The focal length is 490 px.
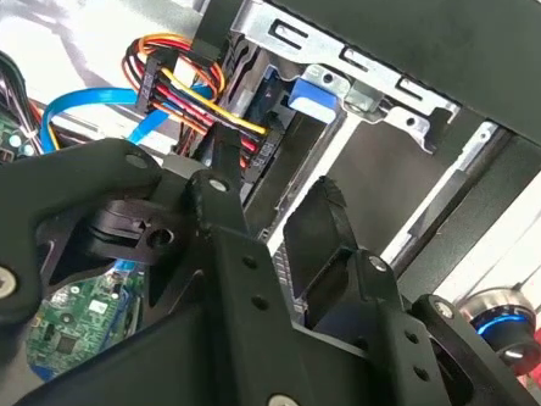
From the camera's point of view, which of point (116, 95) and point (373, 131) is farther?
point (373, 131)

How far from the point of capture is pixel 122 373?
0.064 m

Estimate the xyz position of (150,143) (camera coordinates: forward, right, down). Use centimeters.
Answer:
(34.1, -8.6, -4.3)

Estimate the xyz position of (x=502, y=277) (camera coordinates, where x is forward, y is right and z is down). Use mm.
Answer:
(443, 207, 66)

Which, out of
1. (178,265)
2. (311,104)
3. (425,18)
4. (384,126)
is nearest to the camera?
(178,265)

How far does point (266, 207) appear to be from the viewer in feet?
0.653

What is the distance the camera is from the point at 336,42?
153 millimetres

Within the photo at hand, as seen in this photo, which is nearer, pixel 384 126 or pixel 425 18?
pixel 425 18

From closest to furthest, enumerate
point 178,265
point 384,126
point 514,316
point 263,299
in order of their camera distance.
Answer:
point 263,299 < point 178,265 < point 384,126 < point 514,316

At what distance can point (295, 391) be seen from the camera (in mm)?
67

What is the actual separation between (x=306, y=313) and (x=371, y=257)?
0.073ft

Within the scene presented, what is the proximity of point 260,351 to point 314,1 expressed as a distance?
10.9cm

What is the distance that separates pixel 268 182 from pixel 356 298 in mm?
90

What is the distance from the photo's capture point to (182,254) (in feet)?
0.354

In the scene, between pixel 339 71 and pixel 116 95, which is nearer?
pixel 339 71

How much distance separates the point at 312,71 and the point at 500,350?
349mm

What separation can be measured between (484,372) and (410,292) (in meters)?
0.100

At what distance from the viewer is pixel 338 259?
12.8 cm

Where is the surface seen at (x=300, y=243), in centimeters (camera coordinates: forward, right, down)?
(14.6, 0.9, 1.2)

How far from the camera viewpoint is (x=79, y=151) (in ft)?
0.329

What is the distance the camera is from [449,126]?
0.173 meters

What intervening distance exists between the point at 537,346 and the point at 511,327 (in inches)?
1.03

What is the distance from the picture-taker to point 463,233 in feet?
0.619
